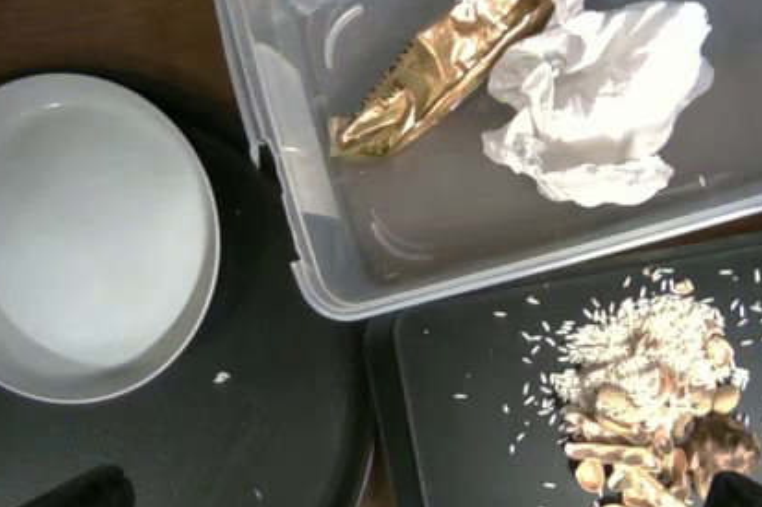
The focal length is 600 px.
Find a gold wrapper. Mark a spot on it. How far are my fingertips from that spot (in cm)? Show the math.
Where the fingertips would meet: at (412, 500), depth: about 9.5 cm
Gold wrapper: at (502, 8), depth: about 30.2 cm
Forward = object depth - fingertip depth = 30.2 - 9.5 = 20.7 cm
Right of the fingertips: about 4.5 cm
Down from the fingertips: about -17.3 cm
Total distance = sqrt(forward^2 + right^2 + down^2) = sqrt(20.7^2 + 4.5^2 + (-17.3)^2) = 27.4 cm
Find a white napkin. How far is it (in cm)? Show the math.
Location: (600, 78)
Edge pixels: (578, 202), (612, 12)
Size in the image = sqrt((612 - 578)^2 + (202 - 12)^2) = 193 px
Real size: about 8.8 cm
Distance = focal length * real size / size in the image = 600 * 8.8 / 193 = 27.4 cm
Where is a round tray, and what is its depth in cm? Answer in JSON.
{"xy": [240, 450], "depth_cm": 35.3}
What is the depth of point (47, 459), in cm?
36.6
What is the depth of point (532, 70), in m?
0.292
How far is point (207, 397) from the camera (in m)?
0.354
